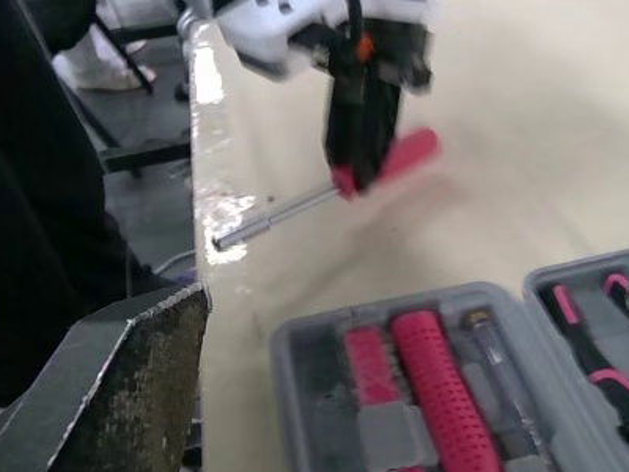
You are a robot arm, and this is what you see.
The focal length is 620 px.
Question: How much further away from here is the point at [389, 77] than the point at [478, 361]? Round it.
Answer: 0.05 metres

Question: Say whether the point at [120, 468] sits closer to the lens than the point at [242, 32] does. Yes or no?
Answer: Yes

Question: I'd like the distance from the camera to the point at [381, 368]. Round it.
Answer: 0.27 metres

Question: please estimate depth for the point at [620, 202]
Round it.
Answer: 0.38 metres

